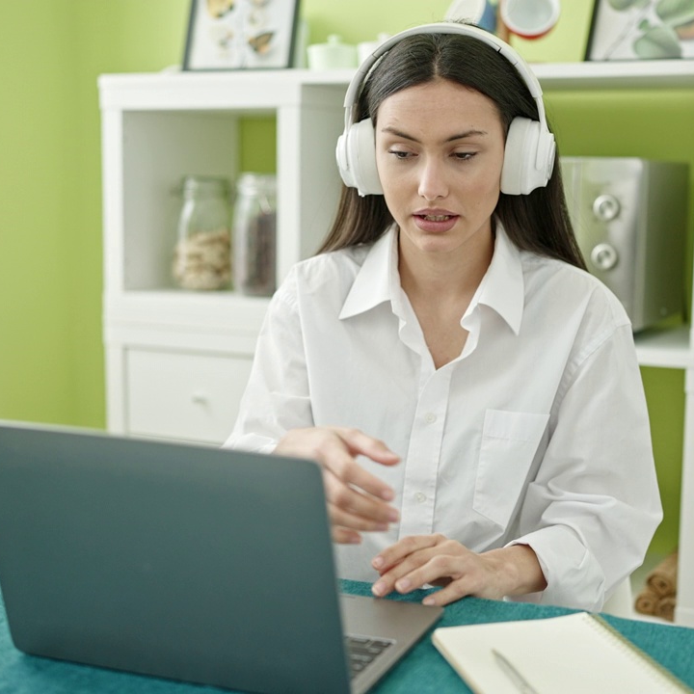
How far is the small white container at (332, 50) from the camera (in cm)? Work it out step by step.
Endpoints: (307, 52), (357, 52)
Real span ≈ 10.7 cm
Span in the image = 357 − 307 = 50 px
Focal length ≈ 1180 px
Distance from the camera = focal length × real span ÷ span in the image = 1180 × 10.7 ÷ 50 = 252.5 cm
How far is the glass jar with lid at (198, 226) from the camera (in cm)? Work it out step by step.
Endpoints: (201, 176), (201, 291)
Real span ≈ 26.4 cm
Span in the image = 291 − 176 = 115 px
Distance from the camera = focal length × real span ÷ span in the image = 1180 × 26.4 ÷ 115 = 270.9 cm
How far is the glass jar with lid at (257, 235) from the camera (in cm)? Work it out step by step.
Endpoints: (255, 173), (253, 296)
Real span ≈ 27.1 cm
Span in the image = √((255 − 253)² + (296 − 173)²) = 123 px
Distance from the camera = focal length × real span ÷ span in the image = 1180 × 27.1 ÷ 123 = 260.0 cm
